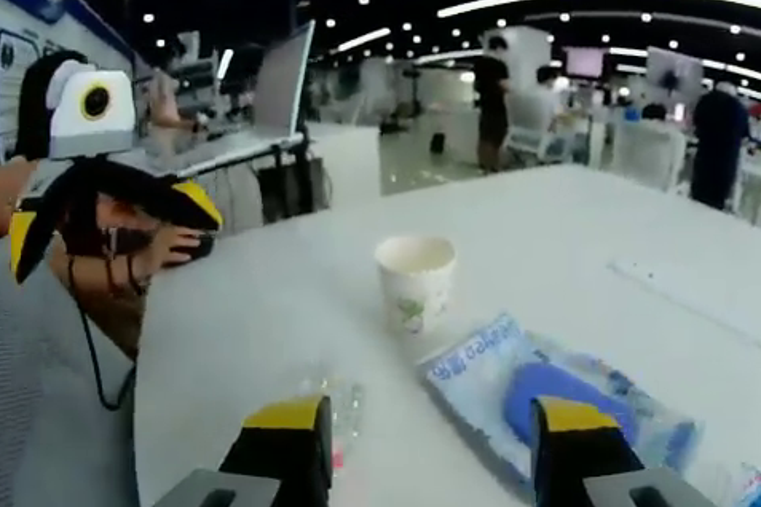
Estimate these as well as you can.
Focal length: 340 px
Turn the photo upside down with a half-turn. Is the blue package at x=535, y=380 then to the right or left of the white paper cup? left
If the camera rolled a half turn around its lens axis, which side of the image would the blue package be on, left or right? left
